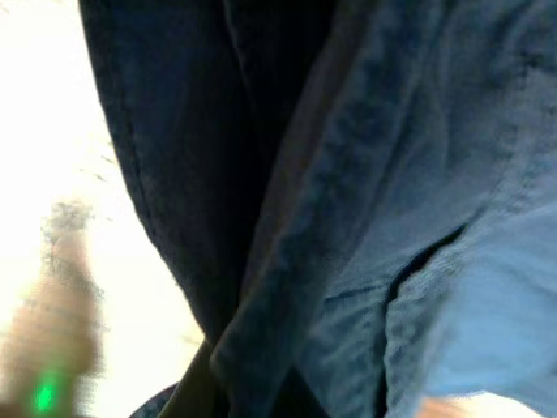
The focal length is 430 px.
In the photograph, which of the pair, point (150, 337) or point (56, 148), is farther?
point (150, 337)

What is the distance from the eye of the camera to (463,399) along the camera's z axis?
0.350 metres

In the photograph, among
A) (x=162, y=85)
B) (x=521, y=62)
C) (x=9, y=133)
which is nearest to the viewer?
(x=162, y=85)

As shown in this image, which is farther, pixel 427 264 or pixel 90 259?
pixel 427 264

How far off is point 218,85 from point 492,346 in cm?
27.5

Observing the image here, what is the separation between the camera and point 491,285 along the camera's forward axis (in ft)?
0.886

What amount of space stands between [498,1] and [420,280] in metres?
0.137

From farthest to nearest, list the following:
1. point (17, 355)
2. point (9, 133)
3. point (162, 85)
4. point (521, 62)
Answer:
1. point (17, 355)
2. point (521, 62)
3. point (9, 133)
4. point (162, 85)

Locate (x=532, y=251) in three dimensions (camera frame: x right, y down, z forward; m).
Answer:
(0.147, 0.025, 0.259)

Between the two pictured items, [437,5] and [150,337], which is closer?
[437,5]

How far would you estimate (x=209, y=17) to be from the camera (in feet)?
0.427

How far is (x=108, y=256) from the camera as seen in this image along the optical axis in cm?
20.0

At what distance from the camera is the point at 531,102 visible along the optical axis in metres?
0.202

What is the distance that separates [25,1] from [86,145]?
0.056m

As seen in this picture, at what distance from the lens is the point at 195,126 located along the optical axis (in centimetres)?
13.2

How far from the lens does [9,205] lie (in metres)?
0.173

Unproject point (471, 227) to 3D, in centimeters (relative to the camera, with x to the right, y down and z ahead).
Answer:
(10.0, 1.0, 23.0)

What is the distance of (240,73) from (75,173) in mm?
86

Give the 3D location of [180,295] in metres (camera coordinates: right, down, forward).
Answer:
(-0.053, 0.047, 0.226)

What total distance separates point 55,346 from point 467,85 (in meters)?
0.244

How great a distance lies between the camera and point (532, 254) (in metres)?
0.260

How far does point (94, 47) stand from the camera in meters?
0.138

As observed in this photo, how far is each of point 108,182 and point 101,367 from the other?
0.414 feet
